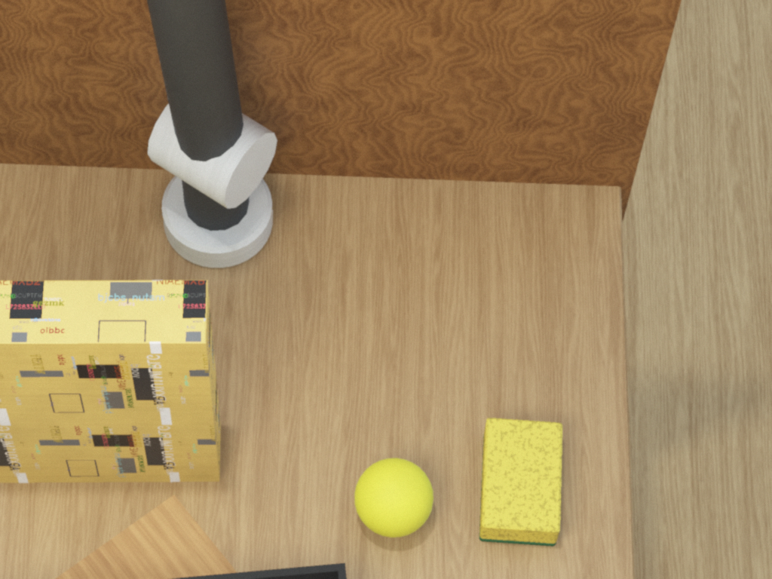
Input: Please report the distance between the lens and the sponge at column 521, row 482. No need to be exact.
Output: 1.8 metres
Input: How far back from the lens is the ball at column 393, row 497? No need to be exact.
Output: 1.7 metres
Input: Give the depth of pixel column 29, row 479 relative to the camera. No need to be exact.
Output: 1.8 metres
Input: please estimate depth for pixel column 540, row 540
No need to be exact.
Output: 1.8 metres
